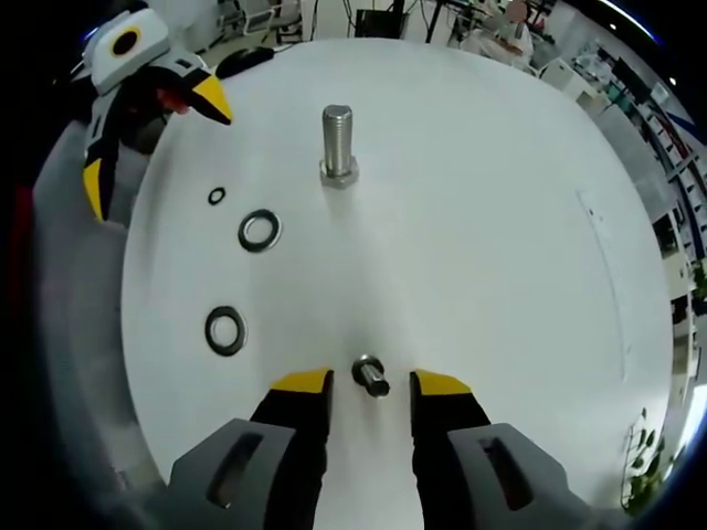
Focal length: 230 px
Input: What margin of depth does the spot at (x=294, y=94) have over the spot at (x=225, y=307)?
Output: That's about 7.6 cm.
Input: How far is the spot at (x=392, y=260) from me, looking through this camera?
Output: Close to 16.5 cm.
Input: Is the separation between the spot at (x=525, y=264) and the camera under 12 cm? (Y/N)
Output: N
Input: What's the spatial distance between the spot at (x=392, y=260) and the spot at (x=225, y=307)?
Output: Just about 12.4 cm.
